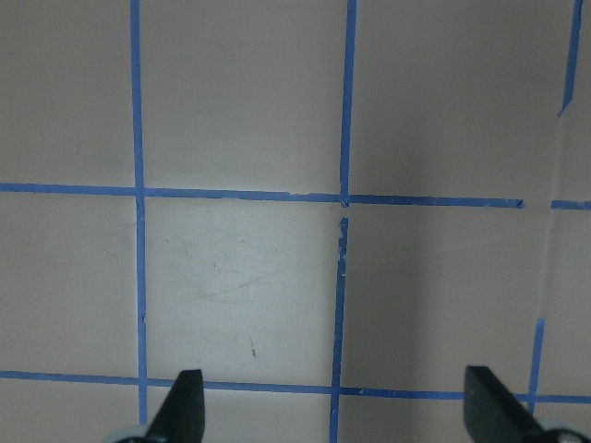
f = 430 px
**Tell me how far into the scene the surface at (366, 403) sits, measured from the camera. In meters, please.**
0.532 meters.

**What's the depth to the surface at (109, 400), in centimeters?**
54.2 centimeters.

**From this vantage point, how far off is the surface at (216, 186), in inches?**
19.6 inches.

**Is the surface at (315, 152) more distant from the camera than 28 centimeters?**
Yes.

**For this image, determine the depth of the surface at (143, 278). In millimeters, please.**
518 millimeters.

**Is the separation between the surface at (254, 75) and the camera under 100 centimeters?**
Yes.

